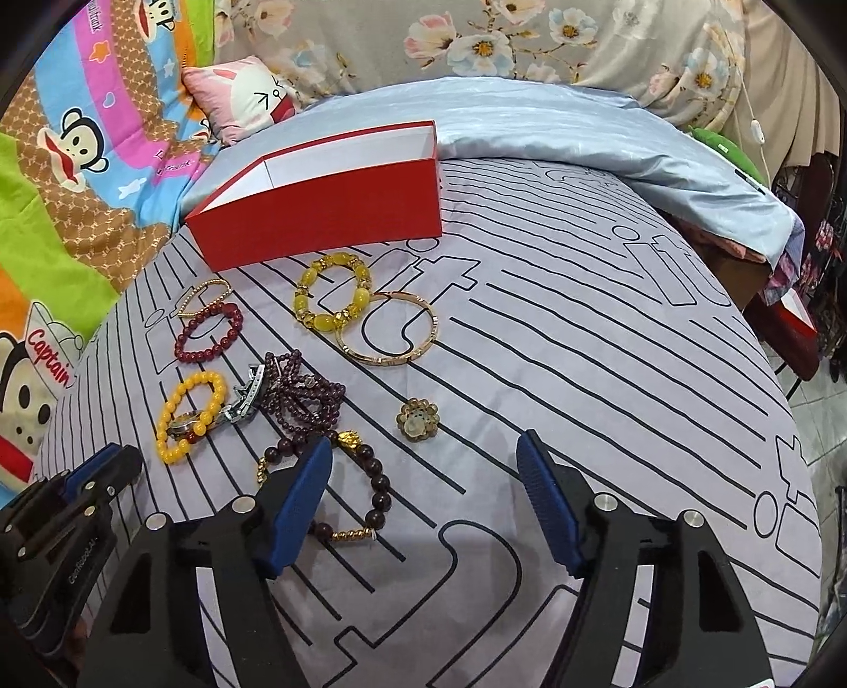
Operator: Is the flower charm @ (419, 419) closer to the camera than the red box @ (369, 184)? Answer closer if so, farther if not.
Robot: closer
Operator: In comparison to the flower charm @ (419, 419), how is the pink pillow @ (239, 110) placed relative to the camera: closer or farther?
Robot: farther
Operator: The pink pillow @ (239, 110) is the destination. Which way should the red box @ (369, 184) be pushed: left or right?
Robot: left
Operator: Across the image, toward the pink pillow @ (239, 110), which way does the flower charm @ (419, 419) need to go? Left or right?
Robot: left
Operator: Where is the flower charm @ (419, 419) vertically in the frame compared to the pink pillow @ (239, 110), up or down?
Robot: down
Operator: Looking at this image, is the flower charm @ (419, 419) too wide for a gripper whose fingers open to 40 millimetres? Answer yes or no.
Robot: No
Operator: With respect to the picture, does the flower charm @ (419, 419) head down or up to reach the red box @ (369, 184)?
Robot: up
